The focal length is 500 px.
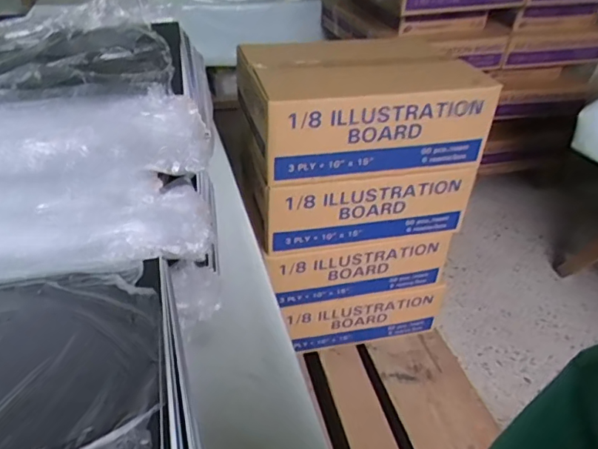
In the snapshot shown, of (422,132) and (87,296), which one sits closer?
(87,296)

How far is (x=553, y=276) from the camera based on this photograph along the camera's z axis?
205.7 cm

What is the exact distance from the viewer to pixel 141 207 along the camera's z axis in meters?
0.560

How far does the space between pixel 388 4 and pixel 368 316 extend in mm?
1295

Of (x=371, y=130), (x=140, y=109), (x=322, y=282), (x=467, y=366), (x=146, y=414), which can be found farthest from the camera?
(x=467, y=366)

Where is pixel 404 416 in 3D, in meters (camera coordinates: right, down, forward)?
(0.276, 0.504, 1.337)

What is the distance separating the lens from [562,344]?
176.8 centimetres

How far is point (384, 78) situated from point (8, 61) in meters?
0.890

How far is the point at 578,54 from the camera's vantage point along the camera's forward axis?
234.3 cm

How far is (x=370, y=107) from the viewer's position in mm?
1065

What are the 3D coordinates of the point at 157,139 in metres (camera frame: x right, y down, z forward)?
(-0.144, -0.086, 0.498)

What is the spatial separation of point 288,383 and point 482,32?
74.60 inches

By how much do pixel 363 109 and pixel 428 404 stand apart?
805mm

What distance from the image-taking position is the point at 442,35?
2146 mm

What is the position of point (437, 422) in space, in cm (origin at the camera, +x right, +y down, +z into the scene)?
(35.5, 51.2, 131.9)

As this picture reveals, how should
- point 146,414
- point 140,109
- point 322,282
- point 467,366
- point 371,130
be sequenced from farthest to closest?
point 467,366, point 322,282, point 371,130, point 140,109, point 146,414

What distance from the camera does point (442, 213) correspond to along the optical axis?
1.295 metres

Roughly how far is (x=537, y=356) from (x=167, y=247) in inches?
60.52

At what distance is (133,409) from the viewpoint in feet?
1.353

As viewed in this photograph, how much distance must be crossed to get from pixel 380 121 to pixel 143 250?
2.163 feet

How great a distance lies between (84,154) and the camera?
0.498 metres

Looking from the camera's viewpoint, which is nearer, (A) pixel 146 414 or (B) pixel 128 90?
(A) pixel 146 414

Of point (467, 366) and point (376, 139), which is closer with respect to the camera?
point (376, 139)
